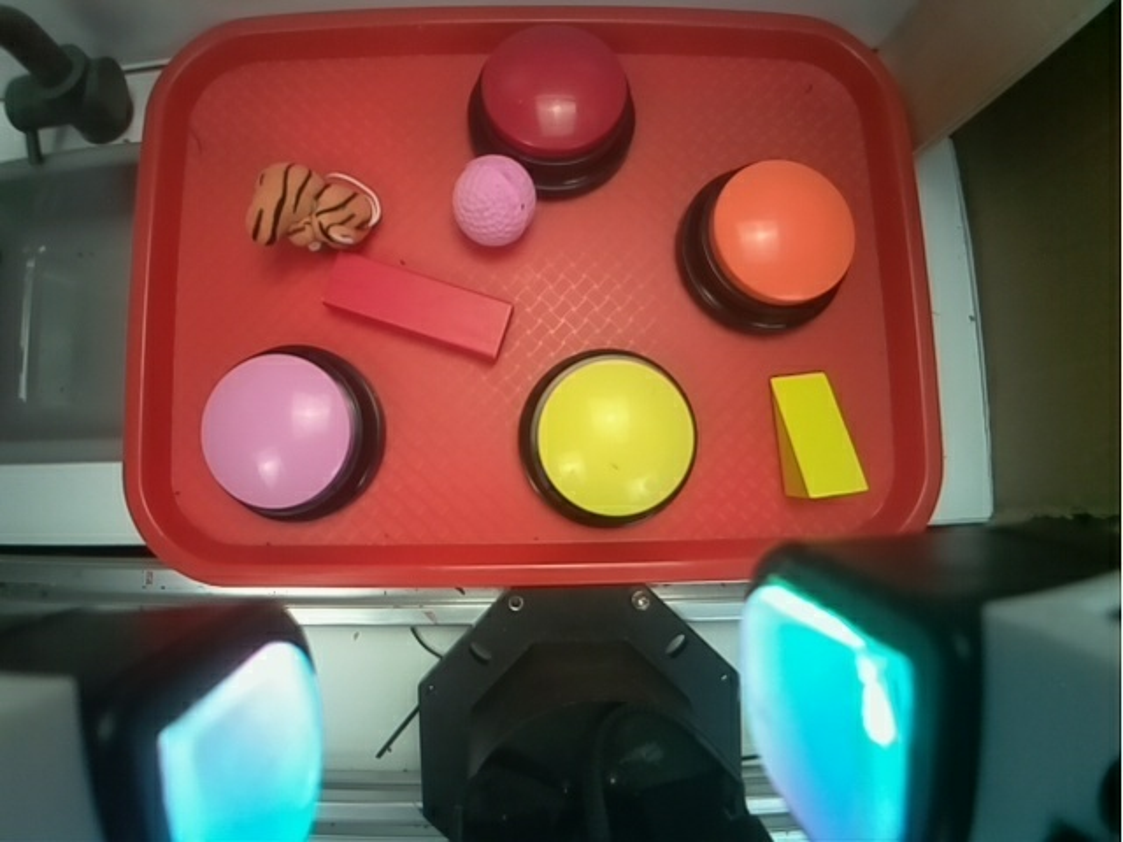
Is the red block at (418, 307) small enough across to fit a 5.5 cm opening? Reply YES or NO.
YES

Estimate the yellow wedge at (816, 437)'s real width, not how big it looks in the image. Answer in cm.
approximately 3.7 cm

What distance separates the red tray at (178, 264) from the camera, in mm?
approximately 300 mm

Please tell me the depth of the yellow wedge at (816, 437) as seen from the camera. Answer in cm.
approximately 28.9 cm

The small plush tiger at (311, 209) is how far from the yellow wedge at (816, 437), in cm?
approximately 27.4 cm

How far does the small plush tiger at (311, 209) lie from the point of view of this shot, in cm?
approximately 27.6 cm

